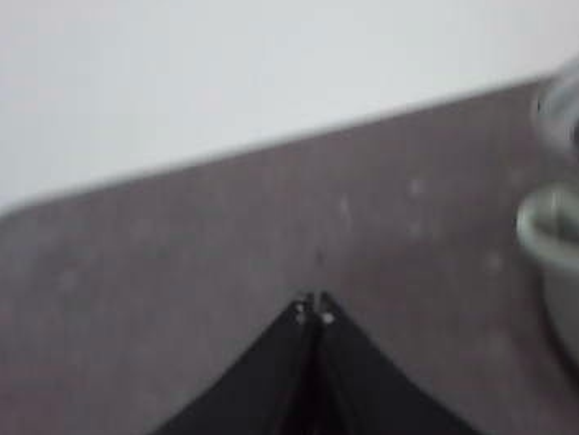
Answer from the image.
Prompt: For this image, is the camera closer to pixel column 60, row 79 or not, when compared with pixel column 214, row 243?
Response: No

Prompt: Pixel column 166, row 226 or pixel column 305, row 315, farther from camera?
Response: Pixel column 166, row 226

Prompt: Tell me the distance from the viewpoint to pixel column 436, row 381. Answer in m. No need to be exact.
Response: 0.42 meters

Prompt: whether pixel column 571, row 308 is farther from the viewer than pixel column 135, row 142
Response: No

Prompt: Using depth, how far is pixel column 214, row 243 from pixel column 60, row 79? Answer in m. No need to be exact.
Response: 0.27 meters

